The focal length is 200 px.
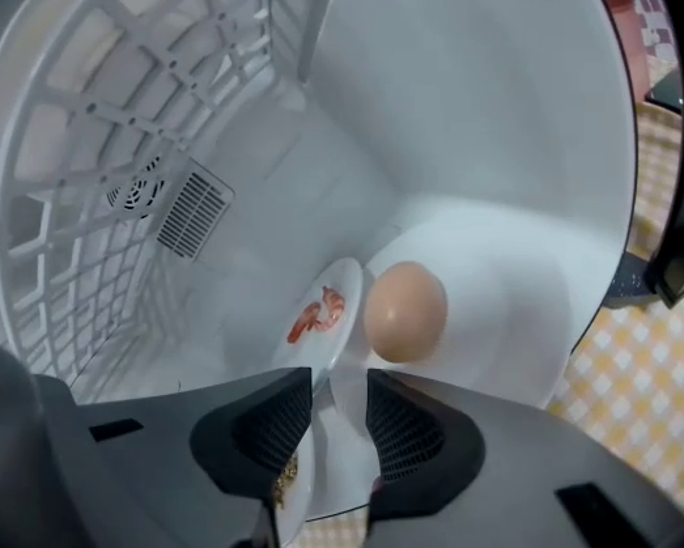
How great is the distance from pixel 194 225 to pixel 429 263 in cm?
22.8

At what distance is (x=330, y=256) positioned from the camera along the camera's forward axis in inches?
9.02

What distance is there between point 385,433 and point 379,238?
18.3 cm

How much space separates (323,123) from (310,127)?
0.045 ft

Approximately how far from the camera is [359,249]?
0.761 ft

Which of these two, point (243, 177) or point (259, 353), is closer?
point (243, 177)

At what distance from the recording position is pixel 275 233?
0.205m

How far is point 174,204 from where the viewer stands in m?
0.165

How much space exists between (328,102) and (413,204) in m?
0.124

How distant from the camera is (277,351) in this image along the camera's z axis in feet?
0.754

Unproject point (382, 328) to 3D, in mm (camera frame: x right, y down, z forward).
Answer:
(21, 29, 100)

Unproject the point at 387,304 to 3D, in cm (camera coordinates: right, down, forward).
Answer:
(2.4, 1.6, 10.2)

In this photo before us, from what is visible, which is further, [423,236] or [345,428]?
[423,236]

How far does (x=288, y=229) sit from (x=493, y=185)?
18.6 centimetres

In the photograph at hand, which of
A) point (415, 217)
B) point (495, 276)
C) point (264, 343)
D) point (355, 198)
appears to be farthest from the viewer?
point (264, 343)

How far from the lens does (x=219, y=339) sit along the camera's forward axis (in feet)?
0.769

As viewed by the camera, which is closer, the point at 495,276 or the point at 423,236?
the point at 495,276

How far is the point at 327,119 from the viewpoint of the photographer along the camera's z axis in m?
0.168

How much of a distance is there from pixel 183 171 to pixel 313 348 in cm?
21.7

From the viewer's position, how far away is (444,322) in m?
0.097

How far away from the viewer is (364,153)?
18.7 centimetres

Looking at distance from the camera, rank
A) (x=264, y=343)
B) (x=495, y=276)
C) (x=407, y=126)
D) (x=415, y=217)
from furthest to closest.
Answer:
1. (x=264, y=343)
2. (x=415, y=217)
3. (x=407, y=126)
4. (x=495, y=276)

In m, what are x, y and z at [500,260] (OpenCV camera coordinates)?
(0.084, -0.007, 0.089)
